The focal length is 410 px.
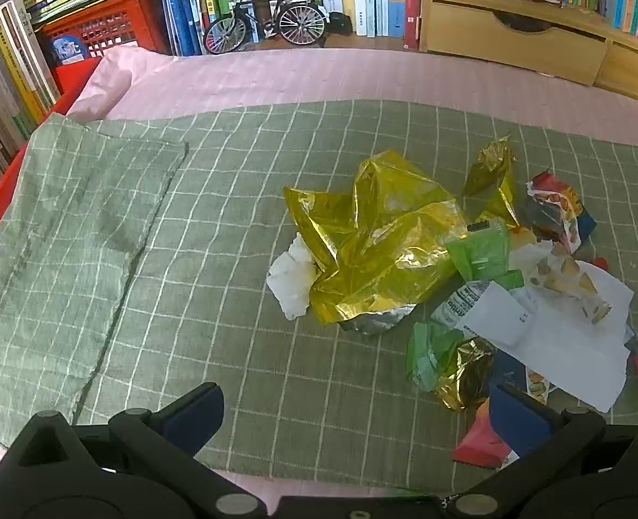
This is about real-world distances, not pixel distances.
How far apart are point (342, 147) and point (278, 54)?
0.725 ft

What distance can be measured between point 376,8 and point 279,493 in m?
0.565

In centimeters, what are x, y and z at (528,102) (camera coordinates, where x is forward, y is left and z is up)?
(40.7, -23.9, 18.8)

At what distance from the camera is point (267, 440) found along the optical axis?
25.2cm

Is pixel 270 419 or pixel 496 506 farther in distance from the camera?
pixel 270 419

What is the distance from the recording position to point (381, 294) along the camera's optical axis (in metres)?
0.260

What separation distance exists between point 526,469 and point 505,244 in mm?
187

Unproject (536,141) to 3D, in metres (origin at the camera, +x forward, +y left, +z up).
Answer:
(0.369, -0.222, 0.127)

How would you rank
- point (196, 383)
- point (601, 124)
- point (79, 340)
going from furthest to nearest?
point (601, 124), point (79, 340), point (196, 383)

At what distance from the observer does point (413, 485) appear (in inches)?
8.93

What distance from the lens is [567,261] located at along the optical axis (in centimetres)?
24.7

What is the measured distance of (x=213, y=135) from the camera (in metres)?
0.414

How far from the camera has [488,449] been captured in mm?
212

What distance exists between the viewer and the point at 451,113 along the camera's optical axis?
39.8cm

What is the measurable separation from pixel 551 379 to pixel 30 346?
16.76 inches

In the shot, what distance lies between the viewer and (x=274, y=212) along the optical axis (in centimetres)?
34.6

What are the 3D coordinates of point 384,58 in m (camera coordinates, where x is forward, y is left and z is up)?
(0.473, -0.078, 0.258)

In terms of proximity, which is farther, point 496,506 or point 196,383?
point 196,383

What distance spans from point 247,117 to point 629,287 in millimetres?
414

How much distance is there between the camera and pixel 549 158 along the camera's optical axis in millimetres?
356

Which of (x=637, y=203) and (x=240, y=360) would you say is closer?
(x=240, y=360)

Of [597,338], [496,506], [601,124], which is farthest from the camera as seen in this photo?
[601,124]

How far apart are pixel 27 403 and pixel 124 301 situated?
0.447 ft
